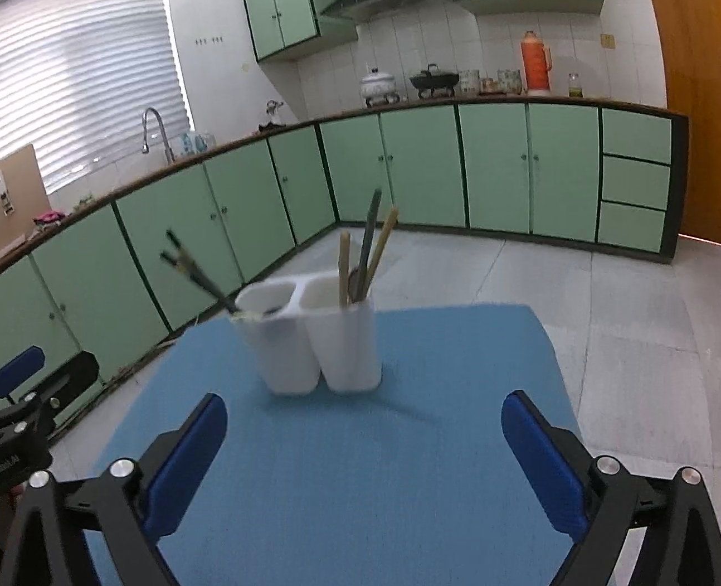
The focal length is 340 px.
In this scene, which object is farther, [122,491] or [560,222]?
[560,222]

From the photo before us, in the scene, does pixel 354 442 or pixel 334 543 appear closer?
pixel 334 543

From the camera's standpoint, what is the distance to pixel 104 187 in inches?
57.52

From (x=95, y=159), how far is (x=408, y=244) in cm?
190.9

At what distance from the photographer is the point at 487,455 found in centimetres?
27.9

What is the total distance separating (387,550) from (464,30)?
2452 millimetres

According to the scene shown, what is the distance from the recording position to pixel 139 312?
52.09 inches

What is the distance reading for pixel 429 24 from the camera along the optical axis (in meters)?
1.732

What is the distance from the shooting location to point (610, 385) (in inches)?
32.58

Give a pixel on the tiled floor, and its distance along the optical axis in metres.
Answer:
(643, 335), 0.944 metres

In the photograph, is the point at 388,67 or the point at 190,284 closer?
the point at 190,284

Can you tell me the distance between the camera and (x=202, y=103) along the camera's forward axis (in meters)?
1.855

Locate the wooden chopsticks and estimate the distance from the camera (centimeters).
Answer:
(381, 246), 28.5 centimeters

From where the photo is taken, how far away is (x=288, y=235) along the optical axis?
201.9 centimetres

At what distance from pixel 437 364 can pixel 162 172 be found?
147.6 cm

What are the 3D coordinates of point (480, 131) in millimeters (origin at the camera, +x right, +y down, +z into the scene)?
(600, -814, 1517)

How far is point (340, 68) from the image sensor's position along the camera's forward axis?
226.9 centimetres

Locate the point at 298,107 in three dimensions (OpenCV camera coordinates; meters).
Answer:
(-0.524, -1.558, 2.543)

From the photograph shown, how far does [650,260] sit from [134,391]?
2.574 meters
